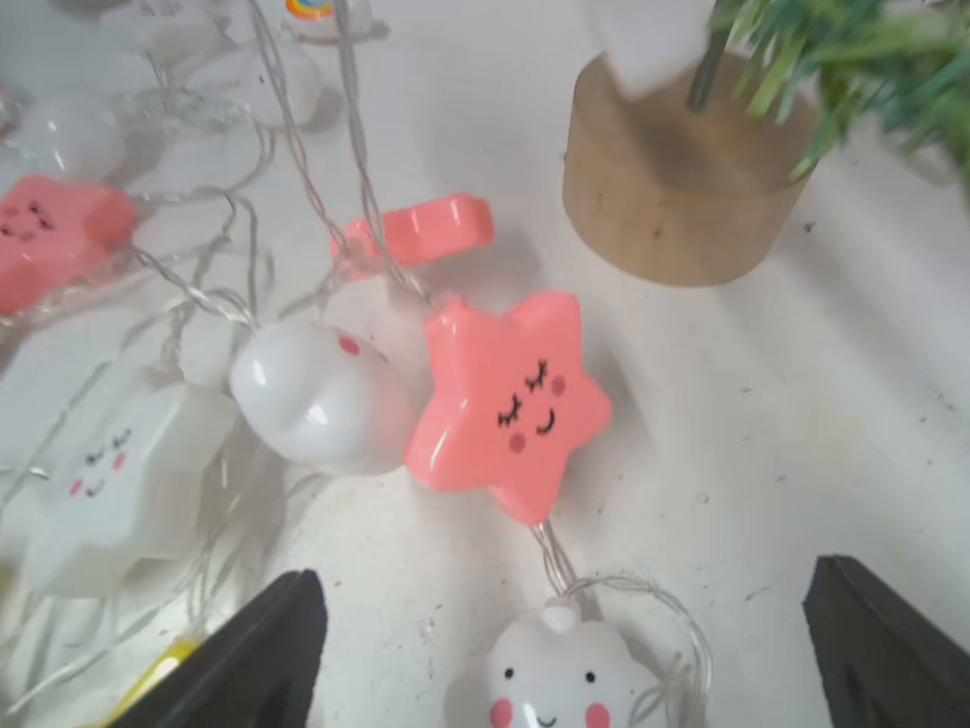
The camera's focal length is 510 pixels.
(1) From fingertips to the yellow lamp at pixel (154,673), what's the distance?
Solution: 5.5 centimeters
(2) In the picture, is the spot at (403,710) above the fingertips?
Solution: no
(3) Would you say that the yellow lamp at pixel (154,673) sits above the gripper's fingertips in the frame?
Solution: no
